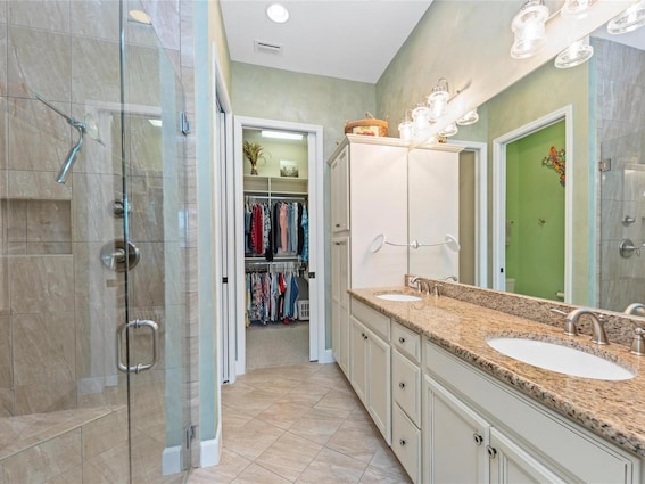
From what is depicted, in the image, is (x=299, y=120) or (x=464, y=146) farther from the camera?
(x=299, y=120)

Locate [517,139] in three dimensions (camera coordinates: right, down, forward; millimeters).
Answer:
(984, -516, 1368)

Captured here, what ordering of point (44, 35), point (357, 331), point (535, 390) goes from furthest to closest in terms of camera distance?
1. point (357, 331)
2. point (44, 35)
3. point (535, 390)

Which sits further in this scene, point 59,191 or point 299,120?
point 299,120

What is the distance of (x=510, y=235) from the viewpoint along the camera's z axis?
143 centimetres

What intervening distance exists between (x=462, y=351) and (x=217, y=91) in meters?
2.20

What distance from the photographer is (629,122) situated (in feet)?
2.86

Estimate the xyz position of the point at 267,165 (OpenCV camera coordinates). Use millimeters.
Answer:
(-831, -1187, 4434)

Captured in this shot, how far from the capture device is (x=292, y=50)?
2.56 m

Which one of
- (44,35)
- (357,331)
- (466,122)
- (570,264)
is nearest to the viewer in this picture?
(570,264)

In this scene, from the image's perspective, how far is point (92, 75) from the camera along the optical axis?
4.66 ft

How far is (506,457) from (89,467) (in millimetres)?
1739

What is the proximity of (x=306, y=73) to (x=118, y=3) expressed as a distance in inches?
71.9

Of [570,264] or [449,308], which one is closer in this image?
[570,264]

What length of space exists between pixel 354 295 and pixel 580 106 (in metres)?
1.63

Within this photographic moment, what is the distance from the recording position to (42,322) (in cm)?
137

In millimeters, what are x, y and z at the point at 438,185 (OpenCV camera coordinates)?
(914, -446, 2157)

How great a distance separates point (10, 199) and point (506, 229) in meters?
2.35

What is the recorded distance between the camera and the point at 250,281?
13.4 feet

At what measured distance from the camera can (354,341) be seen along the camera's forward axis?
219cm

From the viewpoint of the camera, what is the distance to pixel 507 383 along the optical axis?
753mm

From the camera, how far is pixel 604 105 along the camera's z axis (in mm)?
954

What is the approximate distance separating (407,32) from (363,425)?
3040mm
